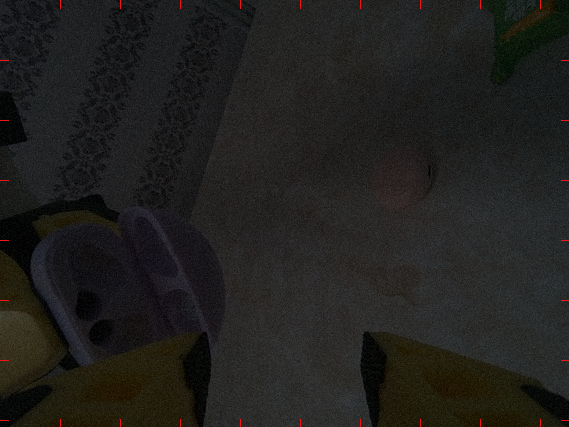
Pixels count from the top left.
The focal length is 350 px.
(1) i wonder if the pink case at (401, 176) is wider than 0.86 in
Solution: Yes
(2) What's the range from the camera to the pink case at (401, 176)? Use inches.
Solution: About 10.0 in from the camera.
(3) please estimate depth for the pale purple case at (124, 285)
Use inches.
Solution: Looks like 3.9 in.
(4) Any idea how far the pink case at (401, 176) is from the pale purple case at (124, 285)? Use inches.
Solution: About 8.2 in.
